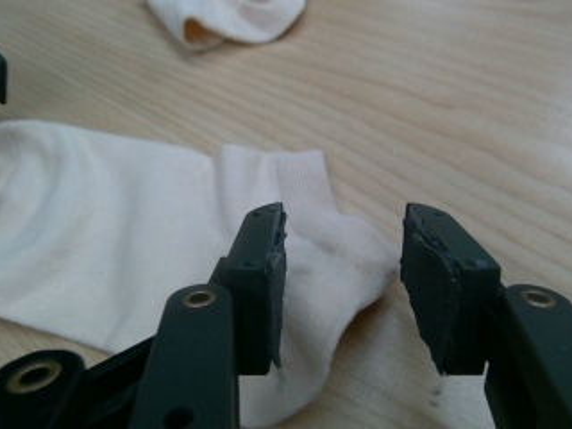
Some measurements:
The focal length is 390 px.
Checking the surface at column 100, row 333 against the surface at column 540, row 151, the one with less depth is the surface at column 100, row 333.
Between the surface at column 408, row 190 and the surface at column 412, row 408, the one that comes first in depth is the surface at column 412, row 408.
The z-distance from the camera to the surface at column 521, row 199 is 5 inches.
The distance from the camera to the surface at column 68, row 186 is 6 inches.
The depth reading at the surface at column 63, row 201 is 6 inches.
